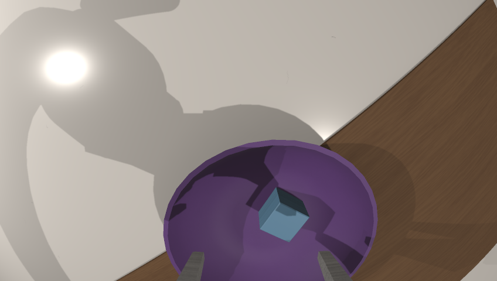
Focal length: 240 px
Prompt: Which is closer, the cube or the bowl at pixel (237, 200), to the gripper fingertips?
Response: The cube.

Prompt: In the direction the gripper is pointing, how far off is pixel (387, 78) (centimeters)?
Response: Approximately 5.9 cm.

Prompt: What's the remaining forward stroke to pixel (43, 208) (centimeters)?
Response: Approximately 6.5 cm.

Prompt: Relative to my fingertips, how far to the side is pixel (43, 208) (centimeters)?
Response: Left: 22.4 cm.

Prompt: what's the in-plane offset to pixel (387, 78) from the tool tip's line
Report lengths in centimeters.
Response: Right: 9.7 cm / up: 9.7 cm.

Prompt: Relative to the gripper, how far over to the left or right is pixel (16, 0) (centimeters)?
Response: Left: 24.1 cm.

